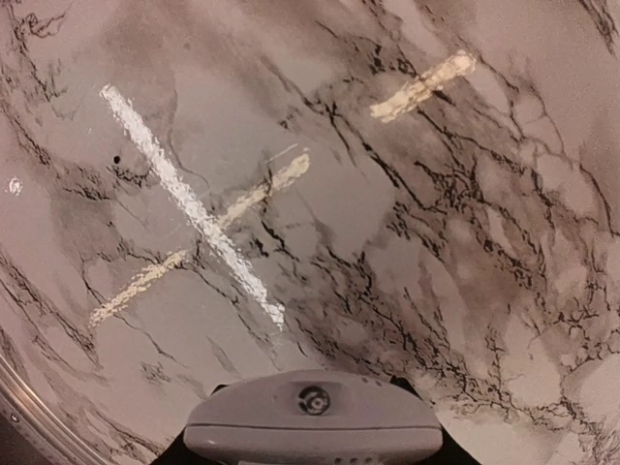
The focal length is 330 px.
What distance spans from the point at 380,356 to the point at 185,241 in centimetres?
8.5

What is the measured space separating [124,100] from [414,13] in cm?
9.8

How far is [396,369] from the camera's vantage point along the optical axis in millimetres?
122

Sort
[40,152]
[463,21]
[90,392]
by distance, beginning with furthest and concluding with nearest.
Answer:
[90,392] > [40,152] > [463,21]

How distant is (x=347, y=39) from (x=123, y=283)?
0.402 ft

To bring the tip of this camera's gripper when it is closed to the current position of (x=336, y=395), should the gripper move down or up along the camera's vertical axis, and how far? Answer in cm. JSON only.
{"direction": "up", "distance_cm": 1.8}

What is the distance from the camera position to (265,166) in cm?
10.2

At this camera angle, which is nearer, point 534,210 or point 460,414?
point 534,210

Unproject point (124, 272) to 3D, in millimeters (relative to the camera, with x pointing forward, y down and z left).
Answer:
(122, 17, 72)

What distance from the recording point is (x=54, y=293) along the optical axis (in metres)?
0.133

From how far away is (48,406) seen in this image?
176mm

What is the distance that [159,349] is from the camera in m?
0.133

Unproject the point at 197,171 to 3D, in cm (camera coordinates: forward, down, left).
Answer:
(10.5, -1.9, 3.4)

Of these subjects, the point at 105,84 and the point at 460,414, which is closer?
the point at 105,84

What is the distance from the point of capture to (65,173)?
0.110 meters

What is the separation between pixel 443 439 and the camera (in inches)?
2.37

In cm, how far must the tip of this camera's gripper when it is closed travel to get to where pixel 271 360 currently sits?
3.6

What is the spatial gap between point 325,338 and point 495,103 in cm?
10.0

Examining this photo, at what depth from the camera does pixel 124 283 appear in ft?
0.405

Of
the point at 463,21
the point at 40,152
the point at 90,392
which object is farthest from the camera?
the point at 90,392

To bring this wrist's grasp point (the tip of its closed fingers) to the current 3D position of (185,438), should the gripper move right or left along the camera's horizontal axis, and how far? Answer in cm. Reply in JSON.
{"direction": "left", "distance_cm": 2.7}

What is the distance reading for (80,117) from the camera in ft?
0.335

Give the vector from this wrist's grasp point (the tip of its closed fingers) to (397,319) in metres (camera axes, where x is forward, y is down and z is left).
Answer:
(0.020, -0.019, -0.032)

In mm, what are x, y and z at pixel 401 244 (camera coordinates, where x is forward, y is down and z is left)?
(105, 5, -32)

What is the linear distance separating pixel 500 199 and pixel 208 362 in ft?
0.425

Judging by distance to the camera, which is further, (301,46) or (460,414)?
(460,414)

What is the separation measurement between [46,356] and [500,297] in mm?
240
